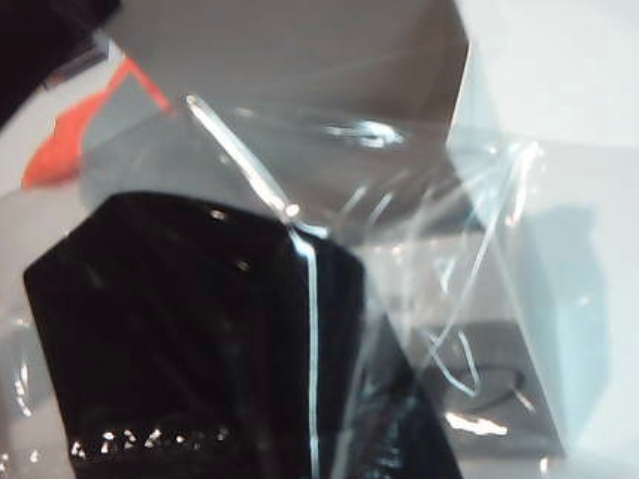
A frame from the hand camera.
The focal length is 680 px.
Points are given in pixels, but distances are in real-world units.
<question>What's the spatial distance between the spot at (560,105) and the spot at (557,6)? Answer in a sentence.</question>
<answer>A straight line from the spot at (560,105) to the spot at (557,6) would be 0.098 m long.</answer>
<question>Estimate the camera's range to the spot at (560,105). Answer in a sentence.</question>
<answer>The distance from the camera to the spot at (560,105) is 0.416 m.</answer>
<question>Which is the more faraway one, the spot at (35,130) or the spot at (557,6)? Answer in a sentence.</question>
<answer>Between the spot at (35,130) and the spot at (557,6), the greater distance from the camera belongs to the spot at (35,130).</answer>
